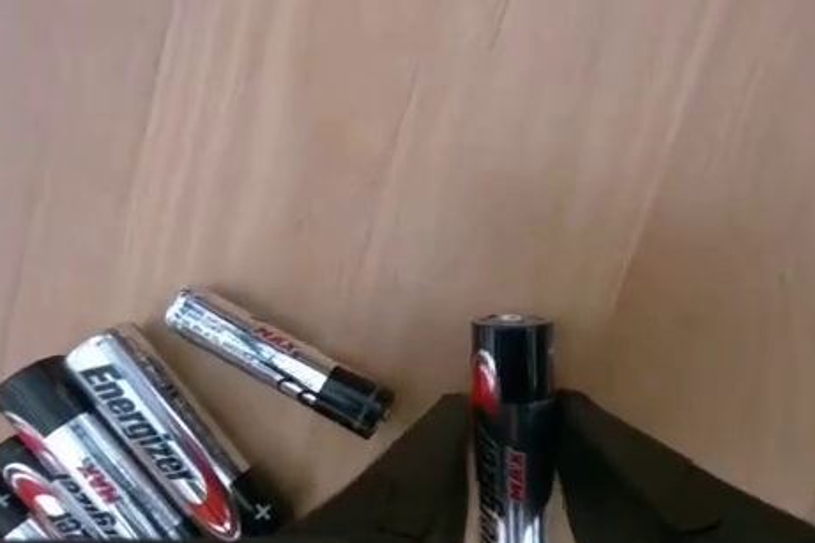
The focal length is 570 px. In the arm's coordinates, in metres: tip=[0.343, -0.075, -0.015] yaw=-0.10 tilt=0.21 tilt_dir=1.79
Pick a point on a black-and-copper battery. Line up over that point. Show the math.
Black-and-copper battery: at (511, 336)
Where the gripper would land: (520, 423)
Error right in the image: about -0.002 m
Error up in the image: about 0.020 m
Image right, in the arm's axes = (cos(yaw), sin(yaw)) = (cos(-0.10), sin(-0.10)) = (0.995, -0.100)
Image up, in the arm's axes = (-sin(yaw), cos(yaw)) = (0.100, 0.995)
Move = error right * image right + error up * image up = -0.002 * (0.995, -0.100) + 0.020 * (0.100, 0.995) = (0.000, 0.020) m
New position = tip + move = (0.343, -0.075) + (0.000, 0.020) = (0.343, -0.055) m
Length of the move = sqrt(0.000^2 + 0.020^2) = 0.02000 m
Lined up to begin with (within 0.02 m)? 0.02000 >= 0.02, so no
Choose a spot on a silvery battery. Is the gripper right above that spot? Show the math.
Silvery battery: at (41, 400)
Where the gripper would land: (520, 423)
Error right in the image: about -0.082 m
Error up in the image: about 0.008 m
Image right, in the arm's axes = (cos(yaw), sin(yaw)) = (cos(-0.10), sin(-0.10)) = (0.995, -0.100)
Image up, in the arm's axes = (-sin(yaw), cos(yaw)) = (0.100, 0.995)
Move = error right * image right + error up * image up = -0.082 * (0.995, -0.100) + 0.008 * (0.100, 0.995) = (-0.081, 0.016) m
New position = tip + move = (0.343, -0.075) + (-0.081, 0.016) = (0.262, -0.059) m
Length of the move = sqrt((-0.081)^2 + 0.016^2) = 0.083 m
Lined up (within 0.02 m)? 0.083 >= 0.02, so no
